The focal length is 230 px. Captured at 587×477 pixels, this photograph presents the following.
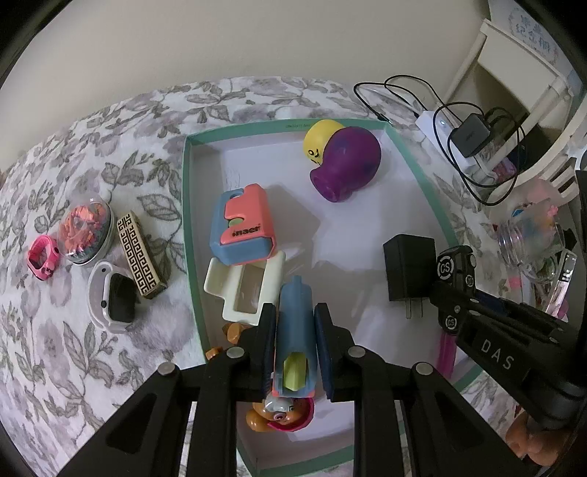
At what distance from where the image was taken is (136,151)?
20.1cm

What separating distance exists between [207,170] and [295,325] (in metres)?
0.168

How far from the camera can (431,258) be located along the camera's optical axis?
161 mm

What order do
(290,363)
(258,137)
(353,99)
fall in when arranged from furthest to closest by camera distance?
(353,99), (258,137), (290,363)

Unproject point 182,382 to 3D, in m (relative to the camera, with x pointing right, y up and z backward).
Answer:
(-0.040, -0.047, -0.065)

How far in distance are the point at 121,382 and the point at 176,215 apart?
15.7 centimetres

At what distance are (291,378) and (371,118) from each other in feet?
1.047

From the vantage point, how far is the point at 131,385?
0.124 meters

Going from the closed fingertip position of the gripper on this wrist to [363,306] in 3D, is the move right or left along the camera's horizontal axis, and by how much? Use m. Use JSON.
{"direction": "right", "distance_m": 0.057}

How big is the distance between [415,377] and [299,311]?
68 mm

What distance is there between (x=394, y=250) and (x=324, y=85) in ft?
0.972

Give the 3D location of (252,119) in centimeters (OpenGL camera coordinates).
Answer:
(-4.7, 15.6, -22.9)

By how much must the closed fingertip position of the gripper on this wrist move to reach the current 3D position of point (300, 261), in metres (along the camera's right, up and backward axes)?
(0.006, 0.028, -0.046)

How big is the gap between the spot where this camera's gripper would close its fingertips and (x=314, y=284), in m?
0.045

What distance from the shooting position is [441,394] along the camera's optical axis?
1.99 inches

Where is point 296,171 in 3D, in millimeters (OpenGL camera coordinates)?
(3, 78, -208)

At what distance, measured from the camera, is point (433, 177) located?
24.3 centimetres

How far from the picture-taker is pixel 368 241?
0.190m

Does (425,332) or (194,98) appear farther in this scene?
(194,98)

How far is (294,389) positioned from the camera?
3.44 inches

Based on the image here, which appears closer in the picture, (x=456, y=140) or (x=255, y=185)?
(x=255, y=185)

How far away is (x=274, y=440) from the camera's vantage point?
0.408ft

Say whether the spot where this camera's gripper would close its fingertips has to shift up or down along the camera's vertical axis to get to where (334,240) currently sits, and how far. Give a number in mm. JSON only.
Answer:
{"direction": "up", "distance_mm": 45}

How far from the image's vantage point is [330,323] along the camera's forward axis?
10.0 cm

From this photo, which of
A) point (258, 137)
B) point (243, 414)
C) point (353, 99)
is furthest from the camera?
point (353, 99)

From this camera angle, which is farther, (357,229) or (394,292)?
(357,229)

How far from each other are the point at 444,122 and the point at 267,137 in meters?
0.288
